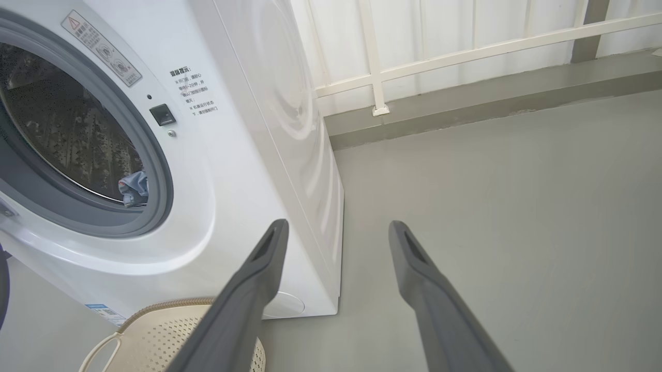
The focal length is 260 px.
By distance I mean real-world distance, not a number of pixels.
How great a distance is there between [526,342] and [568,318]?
0.261ft

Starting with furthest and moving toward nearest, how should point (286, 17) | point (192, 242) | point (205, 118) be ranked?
point (286, 17), point (192, 242), point (205, 118)

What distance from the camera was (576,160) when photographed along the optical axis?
0.623 m

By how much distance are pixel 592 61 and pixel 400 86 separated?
0.703 m

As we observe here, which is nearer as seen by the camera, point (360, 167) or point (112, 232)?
point (112, 232)

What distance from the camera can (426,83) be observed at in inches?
39.24

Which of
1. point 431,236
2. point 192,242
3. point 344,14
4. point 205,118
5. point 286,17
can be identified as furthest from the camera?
point 344,14

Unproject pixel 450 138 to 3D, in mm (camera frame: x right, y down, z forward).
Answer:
(412, -160, 870)

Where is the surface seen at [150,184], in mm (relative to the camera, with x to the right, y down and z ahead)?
(-235, -1, 323)

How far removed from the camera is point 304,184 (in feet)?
1.325

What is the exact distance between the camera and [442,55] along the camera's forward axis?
899 mm

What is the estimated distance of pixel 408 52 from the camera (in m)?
0.898

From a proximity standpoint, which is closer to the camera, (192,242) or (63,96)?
(192,242)

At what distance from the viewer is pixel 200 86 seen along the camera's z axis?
0.232 metres

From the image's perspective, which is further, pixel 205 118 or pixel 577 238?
pixel 577 238

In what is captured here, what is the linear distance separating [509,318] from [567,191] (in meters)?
0.360

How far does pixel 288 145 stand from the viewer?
361mm

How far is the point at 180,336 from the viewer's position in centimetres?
49.3

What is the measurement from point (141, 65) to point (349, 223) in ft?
1.756

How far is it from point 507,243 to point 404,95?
2.347 feet

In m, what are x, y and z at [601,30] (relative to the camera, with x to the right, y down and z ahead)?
(0.859, -0.493, 0.746)

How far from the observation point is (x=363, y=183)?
0.795m

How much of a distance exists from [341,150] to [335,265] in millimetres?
576
